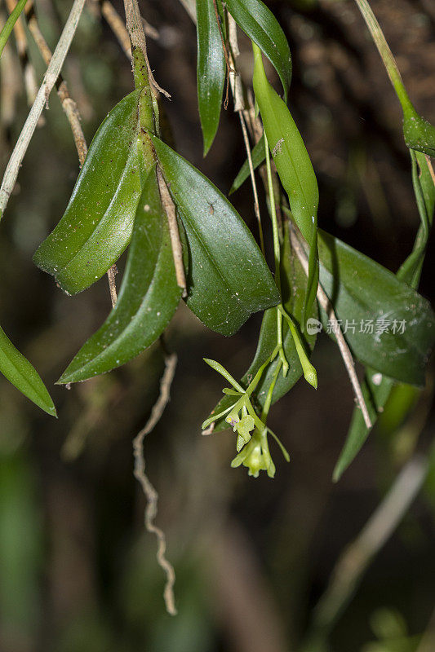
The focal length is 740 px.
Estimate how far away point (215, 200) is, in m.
0.22
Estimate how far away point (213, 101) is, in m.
0.23
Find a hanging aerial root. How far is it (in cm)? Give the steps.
Location: (148, 485)
Endpoints: (165, 358), (172, 614)
Size in pixels = sqrt((172 - 165)**2 + (614 - 358)**2) = 256 px
True size ~ 10.5 cm
Distance from the camera = focal length * true size / size in pixels = 740 * 10.5 / 256 = 30.4 cm
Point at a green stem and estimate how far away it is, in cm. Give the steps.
Location: (273, 219)
Endpoints: (264, 131), (280, 292)
Size in pixels = sqrt((280 - 264)**2 + (292 - 131)**2) = 162 px
True size ~ 5.4 cm
Distance from the camera = focal length * true size / size in pixels = 740 * 5.4 / 162 = 24.7 cm
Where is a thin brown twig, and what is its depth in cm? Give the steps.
Location: (71, 119)
Endpoints: (32, 6), (113, 307)
Size in pixels = sqrt((113 - 32)**2 + (307 - 6)**2) = 312 px
True size ~ 11.0 cm
Distance from the camera = focal length * true size / size in pixels = 740 * 11.0 / 312 = 26.1 cm
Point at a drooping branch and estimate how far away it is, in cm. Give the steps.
Location: (337, 328)
Endpoints: (291, 224), (371, 425)
Size in pixels = sqrt((371 - 291)**2 + (425 - 224)**2) = 216 px
True size ~ 7.1 cm
Distance from the camera = focal length * true size / size in pixels = 740 * 7.1 / 216 = 24.3 cm
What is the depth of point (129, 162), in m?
0.22
